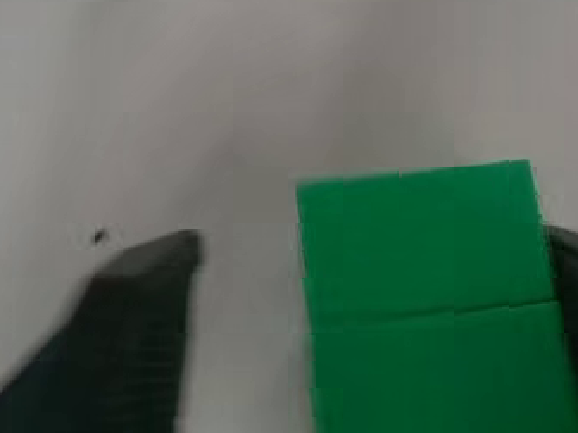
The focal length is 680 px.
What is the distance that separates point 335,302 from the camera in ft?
0.28

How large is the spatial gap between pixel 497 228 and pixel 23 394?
0.189ft

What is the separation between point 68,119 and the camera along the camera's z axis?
0.14 m

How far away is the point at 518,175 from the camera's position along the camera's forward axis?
0.09 meters

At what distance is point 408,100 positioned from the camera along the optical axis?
0.423ft

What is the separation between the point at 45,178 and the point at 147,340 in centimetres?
6.8

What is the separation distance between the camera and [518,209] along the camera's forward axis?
0.09 m

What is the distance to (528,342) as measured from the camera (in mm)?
82

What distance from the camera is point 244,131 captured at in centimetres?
13.0

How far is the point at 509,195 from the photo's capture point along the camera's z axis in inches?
3.44

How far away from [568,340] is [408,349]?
0.02 m

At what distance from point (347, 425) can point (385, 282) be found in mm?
18

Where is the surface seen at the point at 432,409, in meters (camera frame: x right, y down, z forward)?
(0.017, 0.023, 0.081)

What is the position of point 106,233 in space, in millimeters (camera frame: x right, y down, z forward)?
(-33, 3, 126)

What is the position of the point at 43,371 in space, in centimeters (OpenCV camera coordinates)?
(-2.4, 1.5, 7.0)

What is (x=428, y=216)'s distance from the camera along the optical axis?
0.288ft

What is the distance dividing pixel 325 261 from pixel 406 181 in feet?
0.05
